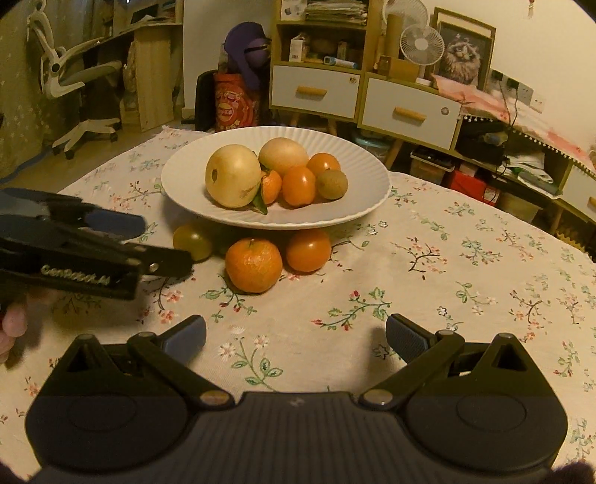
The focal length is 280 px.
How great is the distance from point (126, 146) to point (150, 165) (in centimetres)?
135.0

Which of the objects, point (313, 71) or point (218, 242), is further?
point (313, 71)

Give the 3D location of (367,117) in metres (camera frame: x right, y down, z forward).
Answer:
(0.280, -0.529, 0.966)

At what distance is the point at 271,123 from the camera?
1208mm

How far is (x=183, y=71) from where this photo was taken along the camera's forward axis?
1405 millimetres

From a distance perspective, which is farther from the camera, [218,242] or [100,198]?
[100,198]

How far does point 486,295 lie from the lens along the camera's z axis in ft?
0.616

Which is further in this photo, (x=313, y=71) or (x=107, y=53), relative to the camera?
(x=107, y=53)

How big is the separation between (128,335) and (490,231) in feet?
1.186

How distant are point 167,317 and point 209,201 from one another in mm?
102

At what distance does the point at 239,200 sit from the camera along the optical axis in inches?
8.15

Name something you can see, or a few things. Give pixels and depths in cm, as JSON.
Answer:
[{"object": "plate", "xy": [178, 190], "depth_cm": 21.2}]

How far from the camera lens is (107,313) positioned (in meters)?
0.155

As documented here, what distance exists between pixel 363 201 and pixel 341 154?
0.344 ft

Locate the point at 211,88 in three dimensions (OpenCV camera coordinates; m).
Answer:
(-0.419, -0.818, 1.159)

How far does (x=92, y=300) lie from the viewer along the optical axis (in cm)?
16.1

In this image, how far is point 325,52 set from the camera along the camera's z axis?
0.964 m

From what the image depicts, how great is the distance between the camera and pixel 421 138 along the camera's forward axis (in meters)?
0.926
